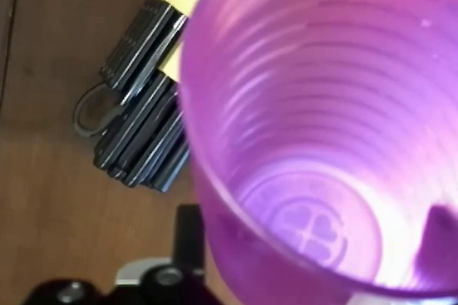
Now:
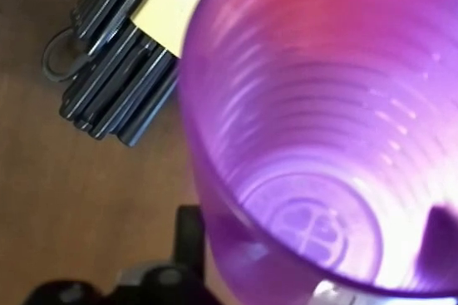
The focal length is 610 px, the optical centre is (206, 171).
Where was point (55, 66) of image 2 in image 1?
[86, 122]
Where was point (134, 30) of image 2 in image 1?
[163, 79]
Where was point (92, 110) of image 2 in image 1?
[126, 158]
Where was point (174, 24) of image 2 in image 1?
hidden
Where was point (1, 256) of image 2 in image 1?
out of view
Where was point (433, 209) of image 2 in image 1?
moved
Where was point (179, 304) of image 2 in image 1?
on the gripper
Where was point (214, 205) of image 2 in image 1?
on the gripper
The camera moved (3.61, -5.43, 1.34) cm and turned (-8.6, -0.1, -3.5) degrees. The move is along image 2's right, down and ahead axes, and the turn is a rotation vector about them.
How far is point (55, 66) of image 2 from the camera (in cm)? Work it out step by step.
Same point in image 1: (86, 122)
Lens distortion: small
Without the rotation = (86, 122) rotated by (8.6, 0.1, 3.5) degrees = (90, 21)
Shift in y = 21 - 66 = -45 px
Pixels from centre = 21 - 171 = -150 px
Depth = (focal length × move down - pixels from centre × move ahead) / shift = (610 × (-5.43) - (-150) × 1.34) / (-45) = (-3312.3 - (-201)) / (-45) = -3111.3 / (-45) = 69.1 cm
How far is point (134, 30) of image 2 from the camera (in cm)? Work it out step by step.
Same point in image 1: (163, 79)
Lens distortion: small
Without the rotation = (163, 79) rotated by (8.6, 0.1, 3.5) degrees = (171, -20)
Shift in y = -20 - 30 = -50 px
Pixels from centre = -20 - 171 = -191 px
Depth = (focal length × move down - pixels from centre × move ahead) / shift = (610 × (-5.43) - (-191) × 1.34) / (-50) = (-3312.3 - (-255.94)) / (-50) = -3056.36 / (-50) = 61.1 cm
